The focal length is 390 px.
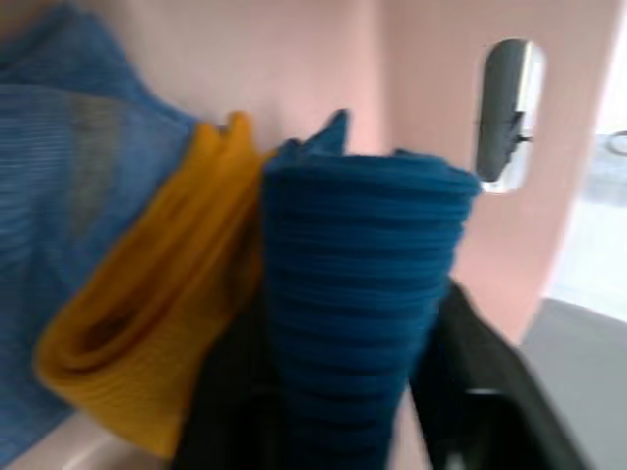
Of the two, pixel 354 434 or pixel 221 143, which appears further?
pixel 221 143

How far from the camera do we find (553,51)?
0.470ft

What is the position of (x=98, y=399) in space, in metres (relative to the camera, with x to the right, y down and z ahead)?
(-0.040, 0.031, 0.070)

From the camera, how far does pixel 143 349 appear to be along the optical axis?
0.071m

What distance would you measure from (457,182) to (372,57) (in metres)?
0.150

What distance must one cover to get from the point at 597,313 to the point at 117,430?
0.668 meters

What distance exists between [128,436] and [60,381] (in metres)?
0.020

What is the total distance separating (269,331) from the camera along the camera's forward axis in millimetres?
62

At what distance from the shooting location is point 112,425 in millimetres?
75

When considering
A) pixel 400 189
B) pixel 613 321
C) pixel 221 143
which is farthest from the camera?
pixel 613 321

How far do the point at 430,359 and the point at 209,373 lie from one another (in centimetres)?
3.7

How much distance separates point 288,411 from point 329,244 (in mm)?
27

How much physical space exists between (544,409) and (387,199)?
0.133 feet

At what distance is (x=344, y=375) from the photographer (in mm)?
56

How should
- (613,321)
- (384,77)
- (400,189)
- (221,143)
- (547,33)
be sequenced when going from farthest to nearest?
(613,321)
(384,77)
(547,33)
(221,143)
(400,189)

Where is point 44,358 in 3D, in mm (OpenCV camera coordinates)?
(-49, 23, 68)

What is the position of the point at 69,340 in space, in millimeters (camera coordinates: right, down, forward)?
(-45, 20, 70)

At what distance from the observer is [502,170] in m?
0.359

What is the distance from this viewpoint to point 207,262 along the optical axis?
83mm

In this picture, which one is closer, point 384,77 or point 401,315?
point 401,315

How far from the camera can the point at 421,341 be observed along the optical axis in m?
0.062

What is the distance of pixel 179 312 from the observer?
0.250 feet

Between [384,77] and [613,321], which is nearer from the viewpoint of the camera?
[384,77]
